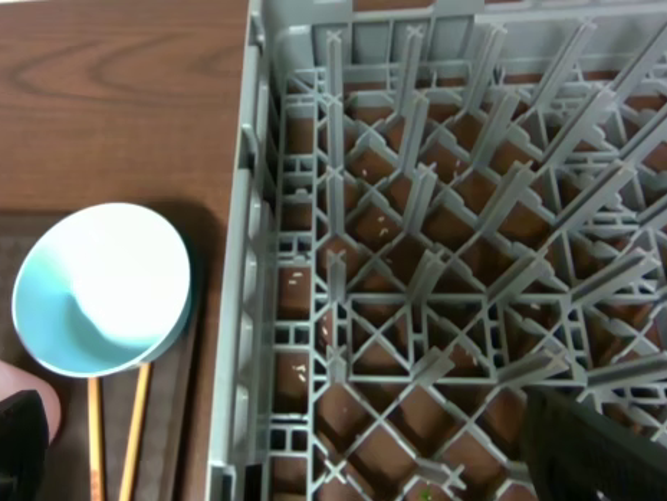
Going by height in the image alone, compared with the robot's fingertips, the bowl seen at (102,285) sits higher.
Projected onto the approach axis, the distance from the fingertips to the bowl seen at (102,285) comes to 23.6 cm.
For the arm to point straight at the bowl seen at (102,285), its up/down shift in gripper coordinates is 9.3 cm down.
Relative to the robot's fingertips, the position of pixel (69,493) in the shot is lower.
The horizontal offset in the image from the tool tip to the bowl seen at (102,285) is 13.8 cm left.
